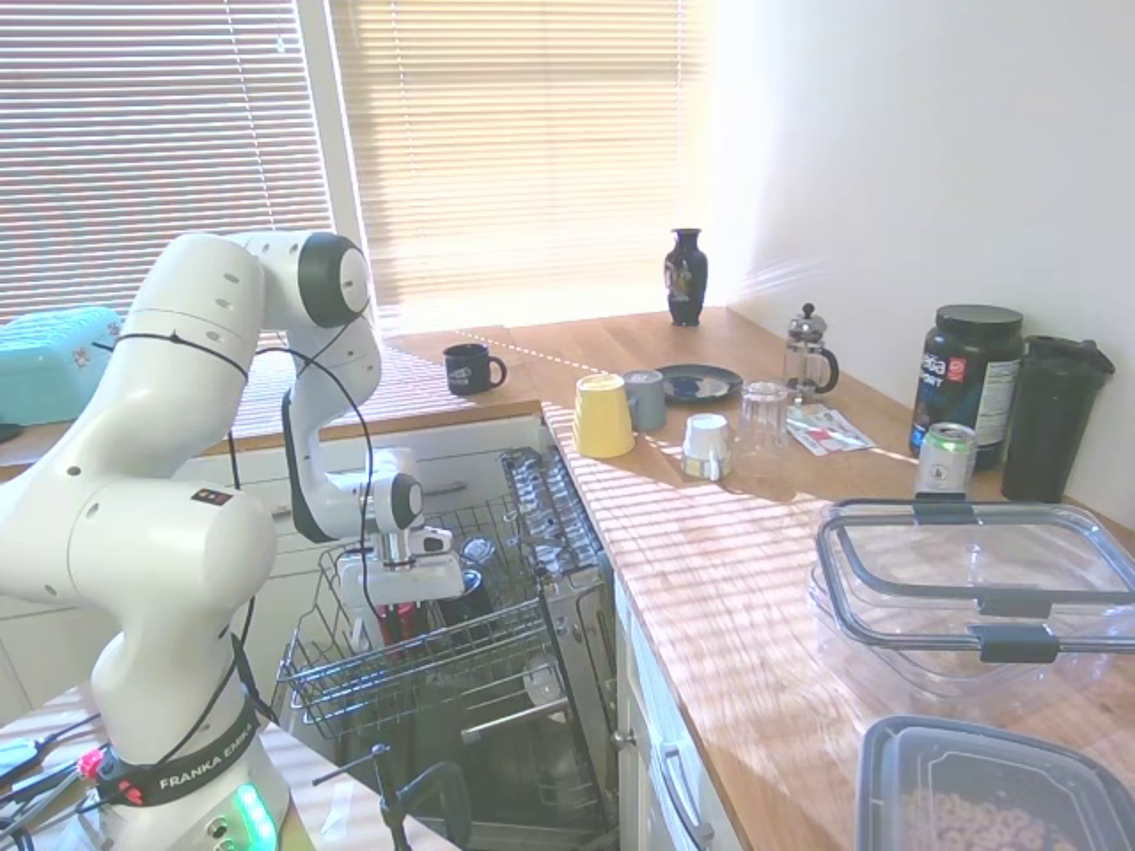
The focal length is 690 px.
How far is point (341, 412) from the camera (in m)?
0.91
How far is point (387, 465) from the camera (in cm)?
105.9
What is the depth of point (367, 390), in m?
0.91
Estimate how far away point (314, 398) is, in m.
0.90
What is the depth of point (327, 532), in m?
1.01
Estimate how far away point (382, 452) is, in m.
1.09
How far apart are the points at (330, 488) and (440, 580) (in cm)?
24.5
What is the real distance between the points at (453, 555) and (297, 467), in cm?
29.4
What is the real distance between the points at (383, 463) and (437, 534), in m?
0.15
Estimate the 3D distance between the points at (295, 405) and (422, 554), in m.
0.34
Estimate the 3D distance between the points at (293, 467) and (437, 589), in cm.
31.7
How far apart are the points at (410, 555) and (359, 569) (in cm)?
8.6
